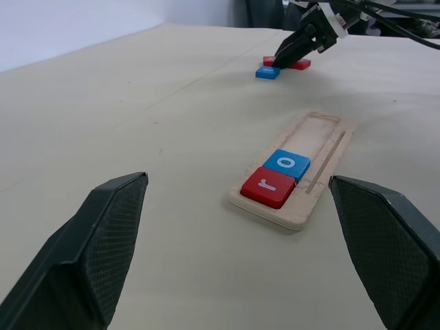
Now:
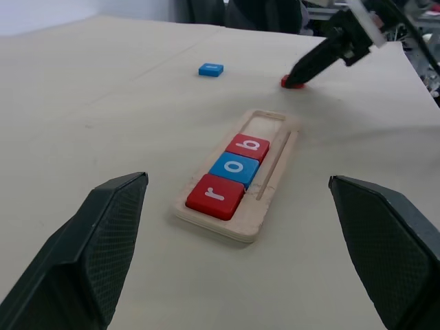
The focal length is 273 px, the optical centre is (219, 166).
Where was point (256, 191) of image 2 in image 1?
[305, 185]
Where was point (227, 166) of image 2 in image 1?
[280, 161]
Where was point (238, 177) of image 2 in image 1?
[290, 171]
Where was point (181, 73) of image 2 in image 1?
[239, 76]
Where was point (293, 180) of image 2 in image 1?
hidden
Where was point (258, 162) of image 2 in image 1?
[310, 160]
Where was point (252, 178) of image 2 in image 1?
[303, 173]
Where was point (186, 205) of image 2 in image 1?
[241, 193]
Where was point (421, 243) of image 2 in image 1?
on the gripper
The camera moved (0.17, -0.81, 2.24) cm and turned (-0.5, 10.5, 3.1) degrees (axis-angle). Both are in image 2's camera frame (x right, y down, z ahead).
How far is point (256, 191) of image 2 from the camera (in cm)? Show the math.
Match in image 1: (305, 185)
Lens distortion: small
With the camera's turn undone = (305, 185) rotated by (0.5, -10.5, -3.1) degrees = (253, 179)
Parallax in y = 179 − 191 = -12 px
Pixels from centre = 179 − 166 = 13 px
Depth = (focal length × move down − pixels from centre × move ahead) / parallax = (273 × (-0.81) − 13 × 2.24) / (-12) = (-221.13 − 29.12) / (-12) = -250.25 / (-12) = 20.9 cm
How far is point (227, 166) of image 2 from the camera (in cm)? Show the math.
Match in image 1: (280, 161)
Lens distortion: small
With the camera's turn undone = (280, 161) rotated by (0.5, -10.5, -3.1) degrees = (229, 157)
Parallax in y = 157 − 166 = -9 px, too small to triangulate
Depth ≈ 22.0 cm
